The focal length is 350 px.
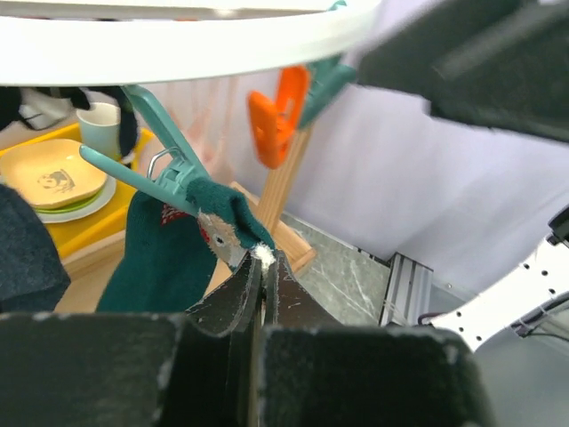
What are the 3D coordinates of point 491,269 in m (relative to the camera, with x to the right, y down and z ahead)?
(0.442, 0.115, 0.732)

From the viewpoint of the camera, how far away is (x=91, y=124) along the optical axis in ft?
2.141

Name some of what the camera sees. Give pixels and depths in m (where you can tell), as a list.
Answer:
- orange clip (276, 120): 0.179 m
- cup (98, 124): 0.656 m
- teal clip (169, 169)
- yellow plate (49, 178): 0.621 m

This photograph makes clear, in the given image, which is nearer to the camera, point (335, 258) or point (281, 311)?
point (281, 311)

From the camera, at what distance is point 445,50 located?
15.8cm

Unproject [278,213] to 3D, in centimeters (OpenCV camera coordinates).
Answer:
(-0.8, -0.5, 65.1)

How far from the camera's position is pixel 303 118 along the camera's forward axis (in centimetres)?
20.2

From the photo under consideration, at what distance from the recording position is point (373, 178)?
70.9 cm

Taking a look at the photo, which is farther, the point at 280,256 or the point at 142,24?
the point at 280,256

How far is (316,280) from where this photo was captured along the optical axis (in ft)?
2.244

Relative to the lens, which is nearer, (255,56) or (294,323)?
(294,323)

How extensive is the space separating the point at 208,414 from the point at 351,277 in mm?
689

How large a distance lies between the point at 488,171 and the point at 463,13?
546 mm

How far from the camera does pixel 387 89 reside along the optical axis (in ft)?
0.536

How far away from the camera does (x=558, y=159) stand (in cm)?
56.4

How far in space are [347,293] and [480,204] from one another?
0.305 meters

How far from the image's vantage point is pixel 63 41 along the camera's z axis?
0.093 metres

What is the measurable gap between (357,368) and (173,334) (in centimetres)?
1.8
